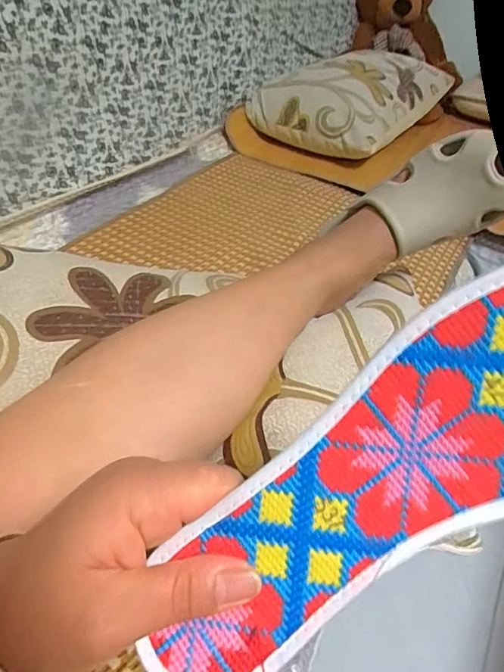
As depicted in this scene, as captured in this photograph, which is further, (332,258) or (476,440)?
(332,258)

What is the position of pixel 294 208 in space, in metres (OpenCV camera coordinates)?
(0.086, -0.262, 0.958)

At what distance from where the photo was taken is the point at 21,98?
725 mm

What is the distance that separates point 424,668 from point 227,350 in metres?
0.707

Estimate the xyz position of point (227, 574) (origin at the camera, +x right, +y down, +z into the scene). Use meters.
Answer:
(-0.009, 0.092, 0.180)

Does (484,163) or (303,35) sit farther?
(303,35)

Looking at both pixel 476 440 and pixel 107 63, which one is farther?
pixel 107 63

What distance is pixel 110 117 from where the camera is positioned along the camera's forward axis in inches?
34.30

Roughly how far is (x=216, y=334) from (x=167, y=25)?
843mm

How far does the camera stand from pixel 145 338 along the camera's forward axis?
0.403 m

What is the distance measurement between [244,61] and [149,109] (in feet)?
1.157

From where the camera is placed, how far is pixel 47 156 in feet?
2.545

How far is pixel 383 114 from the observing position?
1.178 m

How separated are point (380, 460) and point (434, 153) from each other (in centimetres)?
43.8

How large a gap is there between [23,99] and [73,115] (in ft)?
0.303

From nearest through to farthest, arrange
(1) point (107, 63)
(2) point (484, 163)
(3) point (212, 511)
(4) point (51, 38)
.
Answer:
(3) point (212, 511) → (2) point (484, 163) → (4) point (51, 38) → (1) point (107, 63)

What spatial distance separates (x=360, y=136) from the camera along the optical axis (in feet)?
3.589

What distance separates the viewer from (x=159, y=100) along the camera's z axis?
0.967m

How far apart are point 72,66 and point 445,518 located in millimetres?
894

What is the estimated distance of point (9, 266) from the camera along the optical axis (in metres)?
0.487

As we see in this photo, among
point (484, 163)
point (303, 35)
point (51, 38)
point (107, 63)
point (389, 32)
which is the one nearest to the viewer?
point (484, 163)

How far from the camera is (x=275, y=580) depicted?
185 mm

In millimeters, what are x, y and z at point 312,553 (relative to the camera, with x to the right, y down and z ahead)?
(24, 86, 184)
